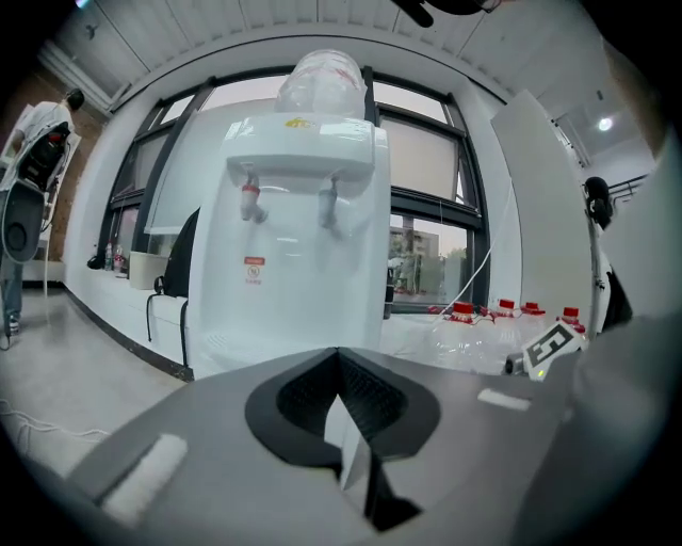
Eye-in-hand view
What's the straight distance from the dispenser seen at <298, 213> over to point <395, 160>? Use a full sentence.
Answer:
Point <395, 160> lies at a distance from the dispenser seen at <298, 213> of about 47.5 inches.
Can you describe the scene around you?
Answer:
I'm facing a white water dispenser in front of dark-framed windows, with my gripper jaws at the bottom of the view. Clear bottles with red caps stand to the right, and someone in a light top is at the far left. The room has a pale floor and a white ceiling.
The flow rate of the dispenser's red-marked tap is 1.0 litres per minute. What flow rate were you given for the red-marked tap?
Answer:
1.0 litres per minute
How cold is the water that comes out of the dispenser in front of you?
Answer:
I can't tell the water's temperature from this image.
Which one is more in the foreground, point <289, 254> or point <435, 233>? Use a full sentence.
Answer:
Of point <289, 254> and point <435, 233>, the lower depth value goes to point <289, 254>.
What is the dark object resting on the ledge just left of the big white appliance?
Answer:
It looks like a black bag with straps hanging down.
